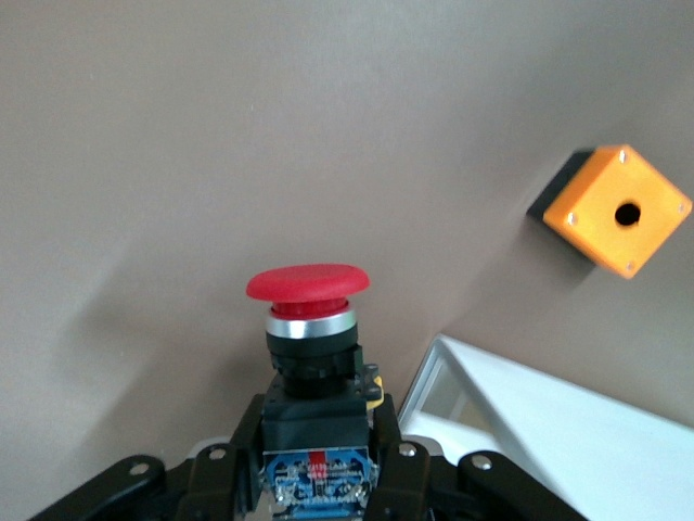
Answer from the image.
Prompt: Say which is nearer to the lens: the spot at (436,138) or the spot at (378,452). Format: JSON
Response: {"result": "spot at (378,452)"}

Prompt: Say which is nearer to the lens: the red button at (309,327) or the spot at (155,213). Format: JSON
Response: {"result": "red button at (309,327)"}

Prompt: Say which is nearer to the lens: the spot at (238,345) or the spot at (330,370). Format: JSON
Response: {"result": "spot at (330,370)"}

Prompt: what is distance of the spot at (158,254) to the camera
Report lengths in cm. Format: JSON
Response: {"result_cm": 37.4}

